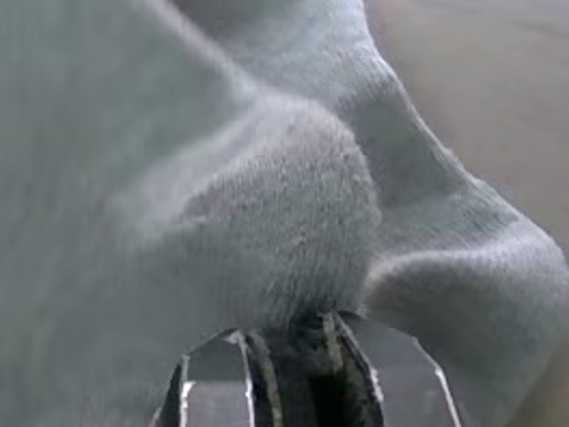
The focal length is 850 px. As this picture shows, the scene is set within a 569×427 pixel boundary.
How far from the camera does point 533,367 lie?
0.128 meters

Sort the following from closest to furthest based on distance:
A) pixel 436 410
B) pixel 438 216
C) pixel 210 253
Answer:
pixel 436 410
pixel 210 253
pixel 438 216

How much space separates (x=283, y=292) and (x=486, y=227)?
0.060 meters

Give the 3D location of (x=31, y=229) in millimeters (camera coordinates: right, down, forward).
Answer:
(-46, 3, 151)

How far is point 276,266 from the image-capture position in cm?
10.2

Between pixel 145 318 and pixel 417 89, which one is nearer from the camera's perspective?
pixel 145 318

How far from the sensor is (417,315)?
0.401ft

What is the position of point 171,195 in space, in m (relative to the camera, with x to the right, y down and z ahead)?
(-0.017, -0.003, 0.127)

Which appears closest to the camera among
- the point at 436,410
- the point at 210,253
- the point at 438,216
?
the point at 436,410

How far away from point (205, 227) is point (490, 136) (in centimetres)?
7.3

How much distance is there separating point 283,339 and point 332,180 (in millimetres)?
23

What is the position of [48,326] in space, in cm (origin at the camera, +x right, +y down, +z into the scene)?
(-4.0, 1.9, 14.0)

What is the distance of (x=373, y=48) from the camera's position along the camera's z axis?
179 mm

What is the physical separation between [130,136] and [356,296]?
0.200 feet

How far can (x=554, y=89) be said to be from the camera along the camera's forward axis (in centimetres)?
16.6

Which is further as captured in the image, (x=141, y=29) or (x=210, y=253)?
(x=141, y=29)

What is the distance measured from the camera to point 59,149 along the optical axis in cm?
15.3

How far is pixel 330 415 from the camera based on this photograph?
7.8 cm

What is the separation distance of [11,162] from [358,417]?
0.105 m

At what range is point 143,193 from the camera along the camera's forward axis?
0.136 meters

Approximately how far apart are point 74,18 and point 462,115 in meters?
0.077

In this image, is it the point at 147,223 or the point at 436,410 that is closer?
the point at 436,410

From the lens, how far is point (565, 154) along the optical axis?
6.14 inches
